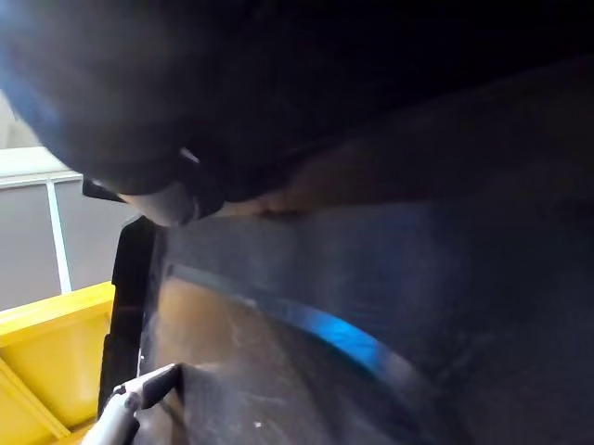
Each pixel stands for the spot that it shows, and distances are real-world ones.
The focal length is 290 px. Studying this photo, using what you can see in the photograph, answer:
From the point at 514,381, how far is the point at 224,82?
0.105 m

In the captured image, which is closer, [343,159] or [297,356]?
[343,159]

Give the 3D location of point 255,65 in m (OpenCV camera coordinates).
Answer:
(-0.007, -0.047, 0.080)

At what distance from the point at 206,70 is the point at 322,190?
0.165 feet

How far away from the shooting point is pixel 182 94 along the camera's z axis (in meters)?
0.062

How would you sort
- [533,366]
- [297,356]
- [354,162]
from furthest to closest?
[297,356] > [354,162] > [533,366]

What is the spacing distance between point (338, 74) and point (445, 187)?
1.51 inches

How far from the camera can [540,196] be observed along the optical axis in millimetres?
52

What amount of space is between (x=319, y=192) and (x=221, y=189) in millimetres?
44

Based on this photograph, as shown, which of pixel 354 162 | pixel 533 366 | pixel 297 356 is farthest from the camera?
pixel 297 356

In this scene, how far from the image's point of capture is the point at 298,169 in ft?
0.320

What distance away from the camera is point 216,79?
77 mm

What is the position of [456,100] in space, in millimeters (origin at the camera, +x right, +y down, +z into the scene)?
(38, -29, 63)

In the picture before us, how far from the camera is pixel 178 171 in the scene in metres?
0.084

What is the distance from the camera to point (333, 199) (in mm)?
101

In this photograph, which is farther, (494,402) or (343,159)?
(343,159)

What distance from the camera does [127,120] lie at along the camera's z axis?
6.1cm

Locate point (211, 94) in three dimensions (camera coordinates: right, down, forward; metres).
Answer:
(-0.020, -0.039, 0.081)

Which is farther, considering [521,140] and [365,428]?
[365,428]

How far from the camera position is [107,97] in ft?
0.189

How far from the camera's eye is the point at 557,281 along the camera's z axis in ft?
0.167

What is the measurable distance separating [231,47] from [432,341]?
92 mm

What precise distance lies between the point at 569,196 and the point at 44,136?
108mm
